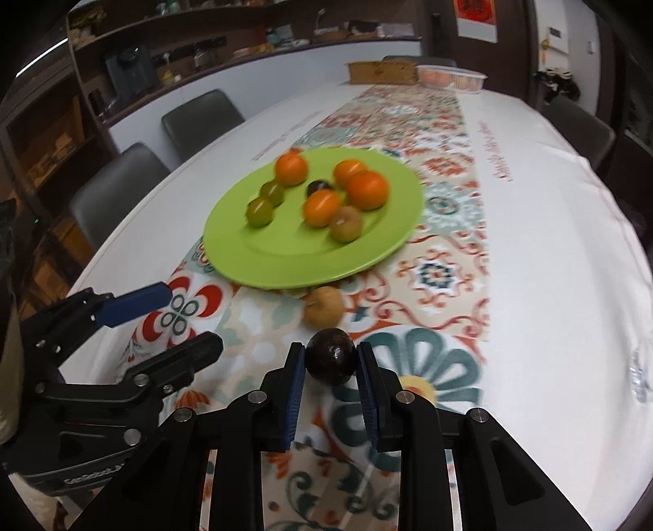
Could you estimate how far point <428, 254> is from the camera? 19.0 cm
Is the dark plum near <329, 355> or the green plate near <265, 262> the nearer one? the dark plum
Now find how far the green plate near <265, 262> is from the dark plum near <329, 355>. 11.0 cm
